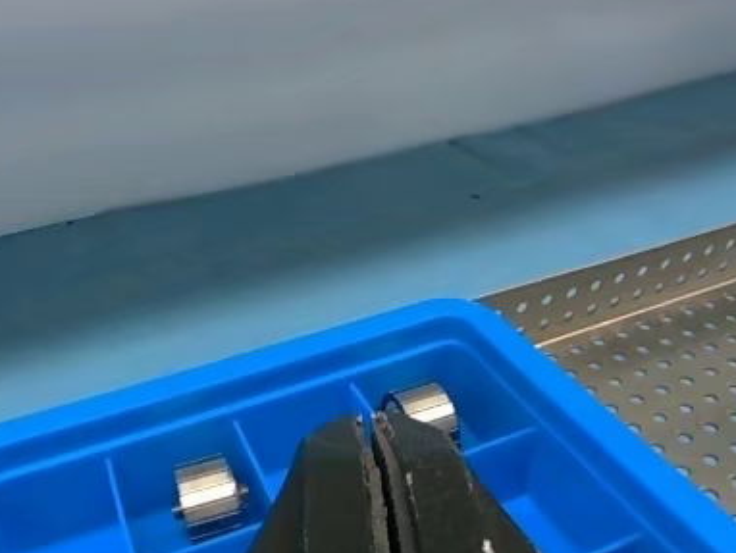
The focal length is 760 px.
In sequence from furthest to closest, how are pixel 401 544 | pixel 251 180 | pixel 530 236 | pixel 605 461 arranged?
pixel 251 180
pixel 530 236
pixel 605 461
pixel 401 544

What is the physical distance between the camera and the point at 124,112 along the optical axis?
545 millimetres

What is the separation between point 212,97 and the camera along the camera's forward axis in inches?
22.53

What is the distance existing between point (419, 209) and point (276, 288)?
5.44 inches

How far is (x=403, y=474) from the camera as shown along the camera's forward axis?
8.0cm

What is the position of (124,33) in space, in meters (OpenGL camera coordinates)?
(-0.168, 0.167, -0.521)

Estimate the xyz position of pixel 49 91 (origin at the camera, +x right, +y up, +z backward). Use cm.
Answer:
(-22.0, 12.8, -51.4)

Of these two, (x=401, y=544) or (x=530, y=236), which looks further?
(x=530, y=236)

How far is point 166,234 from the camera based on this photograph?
0.54m

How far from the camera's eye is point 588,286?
15.79 inches

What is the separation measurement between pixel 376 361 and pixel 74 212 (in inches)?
13.47

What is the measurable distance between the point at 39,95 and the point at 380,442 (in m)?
0.50

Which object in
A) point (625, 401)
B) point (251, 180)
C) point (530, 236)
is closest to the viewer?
point (625, 401)

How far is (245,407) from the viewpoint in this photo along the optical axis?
296 mm

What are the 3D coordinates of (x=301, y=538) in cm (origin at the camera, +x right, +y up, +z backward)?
(-0.6, -2.5, -7.1)

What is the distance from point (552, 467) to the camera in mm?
287

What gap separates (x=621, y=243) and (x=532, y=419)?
239 millimetres

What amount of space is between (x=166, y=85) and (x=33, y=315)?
20.0 cm

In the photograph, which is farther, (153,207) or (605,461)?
(153,207)

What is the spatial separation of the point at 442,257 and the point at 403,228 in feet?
0.15

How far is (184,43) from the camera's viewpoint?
1.786 ft

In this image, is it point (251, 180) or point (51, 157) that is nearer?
point (51, 157)

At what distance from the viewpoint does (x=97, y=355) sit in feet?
1.36
